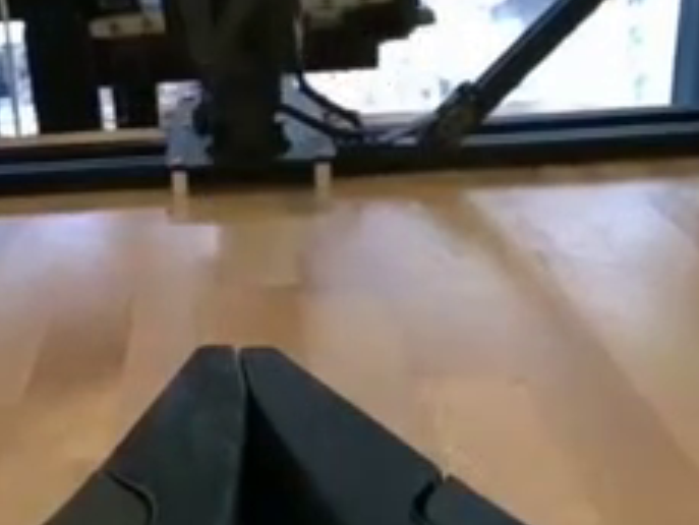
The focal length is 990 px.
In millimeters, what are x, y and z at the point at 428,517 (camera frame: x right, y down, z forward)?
(5, 17, 71)

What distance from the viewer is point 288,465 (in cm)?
8.6

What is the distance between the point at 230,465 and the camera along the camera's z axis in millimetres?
77

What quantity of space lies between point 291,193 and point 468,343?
0.244 metres

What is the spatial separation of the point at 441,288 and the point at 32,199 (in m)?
0.321

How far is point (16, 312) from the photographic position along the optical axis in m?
0.536

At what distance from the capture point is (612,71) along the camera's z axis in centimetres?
246.1

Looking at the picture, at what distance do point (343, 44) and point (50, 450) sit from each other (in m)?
0.281

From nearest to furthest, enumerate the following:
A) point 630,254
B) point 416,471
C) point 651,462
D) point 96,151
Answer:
point 416,471, point 651,462, point 630,254, point 96,151

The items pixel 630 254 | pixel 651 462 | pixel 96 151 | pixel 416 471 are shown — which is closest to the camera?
pixel 416 471

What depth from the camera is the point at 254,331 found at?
522mm

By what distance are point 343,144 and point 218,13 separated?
0.793ft

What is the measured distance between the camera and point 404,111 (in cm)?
80.4

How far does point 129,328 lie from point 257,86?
26.7 centimetres

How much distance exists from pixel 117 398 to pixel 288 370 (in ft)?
1.220

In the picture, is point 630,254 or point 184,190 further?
point 184,190

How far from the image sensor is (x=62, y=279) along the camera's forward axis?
22.88 inches

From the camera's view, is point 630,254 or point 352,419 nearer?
point 352,419

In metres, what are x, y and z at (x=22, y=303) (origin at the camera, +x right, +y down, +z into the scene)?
(-0.188, 0.025, 0.549)

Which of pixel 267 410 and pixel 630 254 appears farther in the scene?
pixel 630 254

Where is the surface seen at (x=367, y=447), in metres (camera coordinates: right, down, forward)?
(0.001, 0.015, 0.083)

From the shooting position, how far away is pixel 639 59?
2472mm

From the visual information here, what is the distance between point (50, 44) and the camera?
3.447 feet
